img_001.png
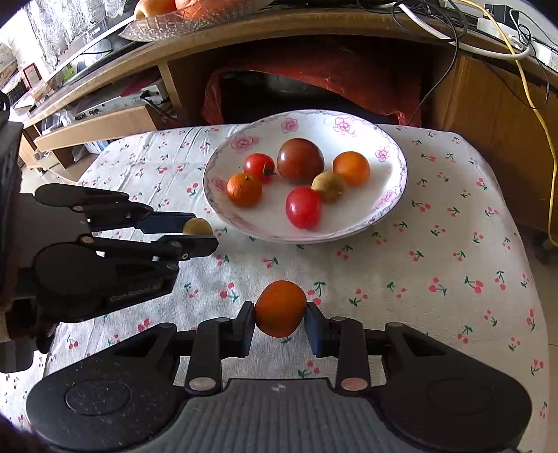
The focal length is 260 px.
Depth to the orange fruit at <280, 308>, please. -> around 13.0cm
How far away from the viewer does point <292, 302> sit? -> around 13.2cm
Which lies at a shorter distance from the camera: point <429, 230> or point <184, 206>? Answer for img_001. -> point <429, 230>
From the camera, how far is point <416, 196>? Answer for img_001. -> around 21.5cm
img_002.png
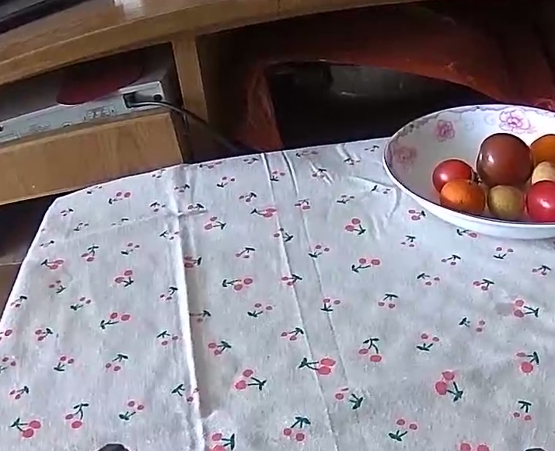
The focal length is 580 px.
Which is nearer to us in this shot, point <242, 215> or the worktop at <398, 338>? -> the worktop at <398, 338>
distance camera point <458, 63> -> around 53.4cm
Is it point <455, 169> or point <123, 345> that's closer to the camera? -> point <123, 345>
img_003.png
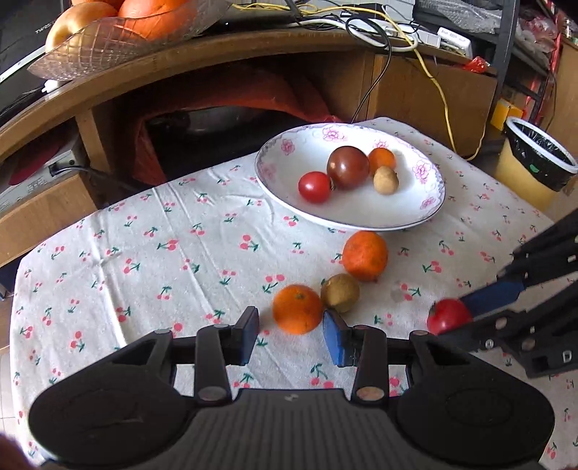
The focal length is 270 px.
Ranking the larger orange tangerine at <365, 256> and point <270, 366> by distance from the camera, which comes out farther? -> the larger orange tangerine at <365, 256>
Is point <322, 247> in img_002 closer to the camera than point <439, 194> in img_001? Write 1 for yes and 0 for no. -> 0
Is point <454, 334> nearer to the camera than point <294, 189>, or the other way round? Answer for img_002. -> point <454, 334>
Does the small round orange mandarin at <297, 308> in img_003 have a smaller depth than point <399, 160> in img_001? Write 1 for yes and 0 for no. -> 1
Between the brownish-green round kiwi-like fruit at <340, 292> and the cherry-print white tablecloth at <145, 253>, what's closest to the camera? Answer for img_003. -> the brownish-green round kiwi-like fruit
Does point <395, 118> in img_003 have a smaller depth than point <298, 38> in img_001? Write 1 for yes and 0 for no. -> 0
